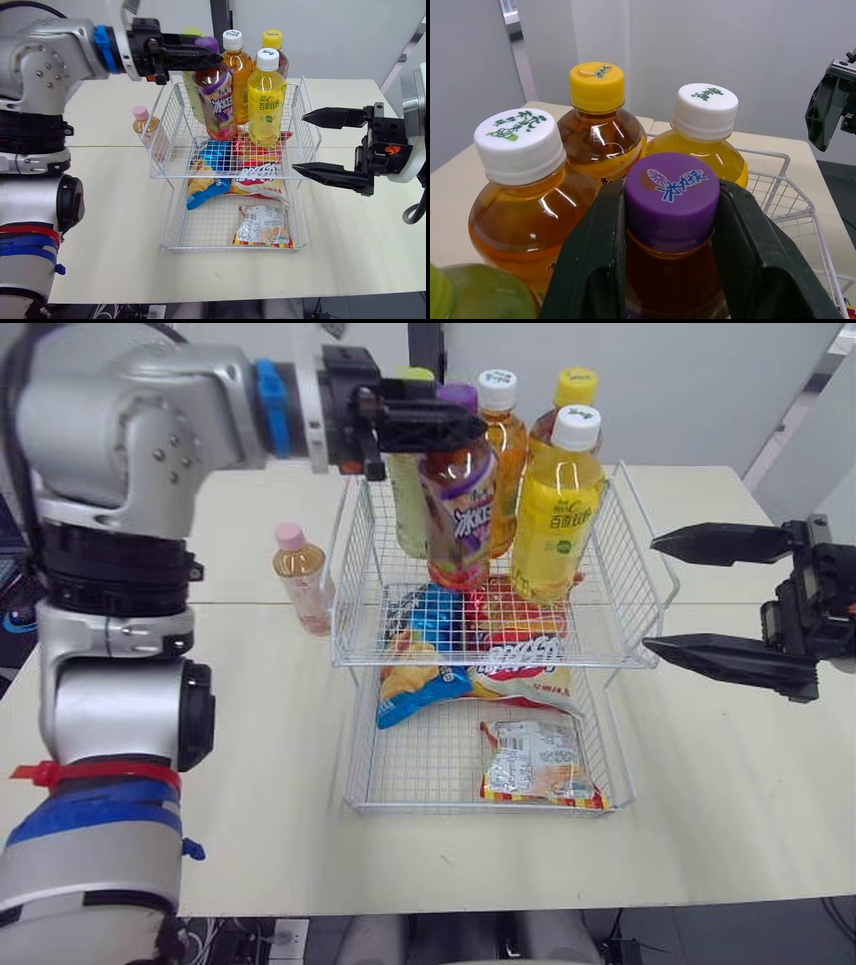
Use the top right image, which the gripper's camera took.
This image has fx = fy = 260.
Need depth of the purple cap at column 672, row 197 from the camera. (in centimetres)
7.9 centimetres.
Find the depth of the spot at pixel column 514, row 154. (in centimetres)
9.5 centimetres.
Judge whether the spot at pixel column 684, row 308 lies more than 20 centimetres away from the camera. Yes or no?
No.
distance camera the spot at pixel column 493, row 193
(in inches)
4.6 inches.
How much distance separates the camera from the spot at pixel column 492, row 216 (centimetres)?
11.4 centimetres.
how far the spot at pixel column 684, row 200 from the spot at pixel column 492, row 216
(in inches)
3.4 inches.
